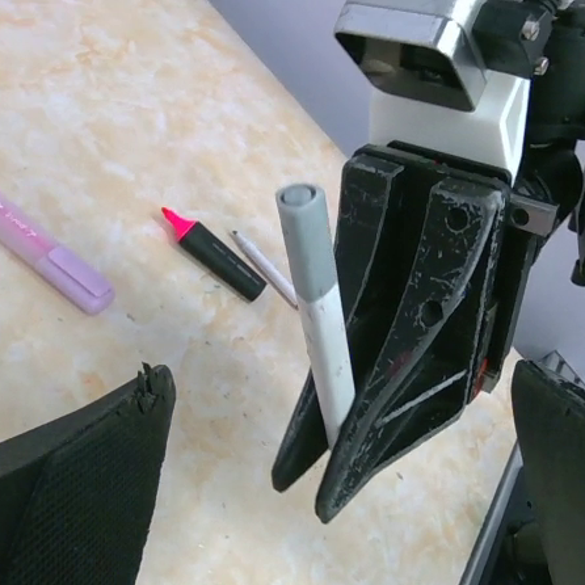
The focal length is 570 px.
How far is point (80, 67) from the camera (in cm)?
48.0
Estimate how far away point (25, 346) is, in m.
0.325
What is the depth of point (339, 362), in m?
0.177
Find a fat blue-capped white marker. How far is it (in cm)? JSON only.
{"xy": [301, 200], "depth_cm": 13.7}
